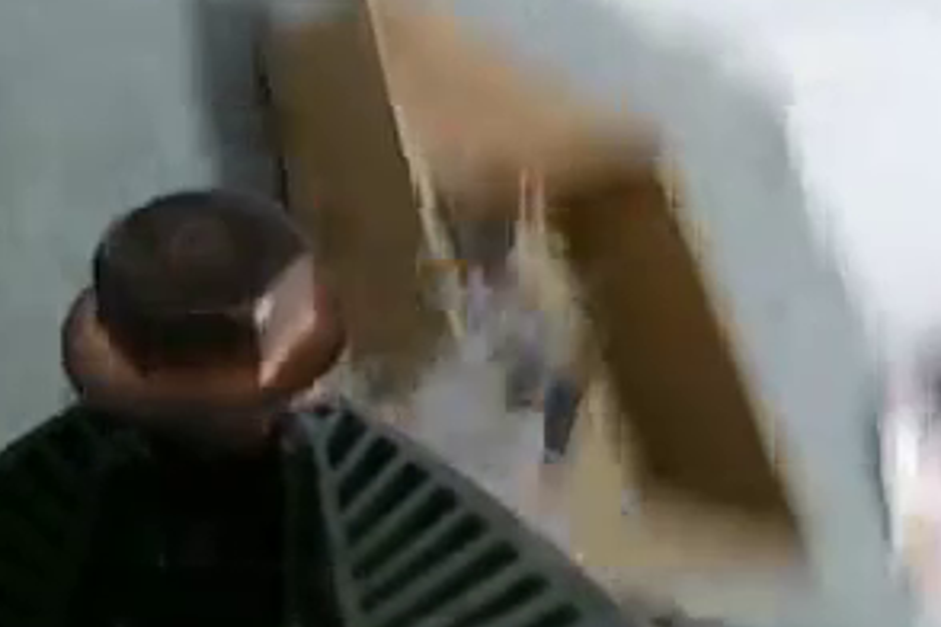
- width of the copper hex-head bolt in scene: 0.022 m
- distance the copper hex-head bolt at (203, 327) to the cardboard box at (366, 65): 0.272 m
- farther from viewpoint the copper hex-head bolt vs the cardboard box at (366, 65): the cardboard box
